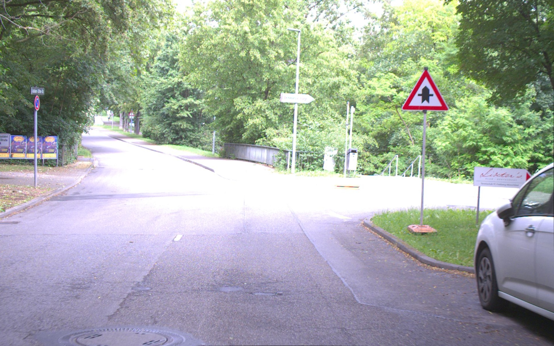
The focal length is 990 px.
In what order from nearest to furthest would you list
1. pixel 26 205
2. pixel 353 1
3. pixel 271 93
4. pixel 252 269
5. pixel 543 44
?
pixel 252 269
pixel 543 44
pixel 26 205
pixel 271 93
pixel 353 1

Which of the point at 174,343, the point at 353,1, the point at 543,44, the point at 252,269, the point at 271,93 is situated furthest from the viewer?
the point at 353,1

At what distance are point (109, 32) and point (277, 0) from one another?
93.2ft

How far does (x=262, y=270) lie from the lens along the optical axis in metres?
12.3

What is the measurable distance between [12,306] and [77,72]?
3526 cm

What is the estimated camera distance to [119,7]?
89.8ft

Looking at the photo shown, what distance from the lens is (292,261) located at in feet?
43.9

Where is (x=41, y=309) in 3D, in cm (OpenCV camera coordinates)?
(-211, 126, 893)

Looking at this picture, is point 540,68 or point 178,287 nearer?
point 178,287

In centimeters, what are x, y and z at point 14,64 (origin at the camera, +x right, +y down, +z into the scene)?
(-760, -304, 2884)

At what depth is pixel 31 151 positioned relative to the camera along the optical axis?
1706 inches

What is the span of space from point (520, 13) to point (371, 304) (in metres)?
14.5

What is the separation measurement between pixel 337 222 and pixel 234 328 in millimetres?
12535

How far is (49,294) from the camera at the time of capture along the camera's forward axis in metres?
9.88

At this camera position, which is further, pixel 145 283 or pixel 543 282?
pixel 145 283

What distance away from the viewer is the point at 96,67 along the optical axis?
1703 inches

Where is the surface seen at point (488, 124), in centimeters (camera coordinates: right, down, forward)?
(989, -210, 4595)

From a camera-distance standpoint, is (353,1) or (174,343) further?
(353,1)

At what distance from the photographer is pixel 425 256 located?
13.8 metres

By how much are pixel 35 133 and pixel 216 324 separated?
36382mm

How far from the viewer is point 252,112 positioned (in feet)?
187

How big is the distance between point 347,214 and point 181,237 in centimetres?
705

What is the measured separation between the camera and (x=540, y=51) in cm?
2069
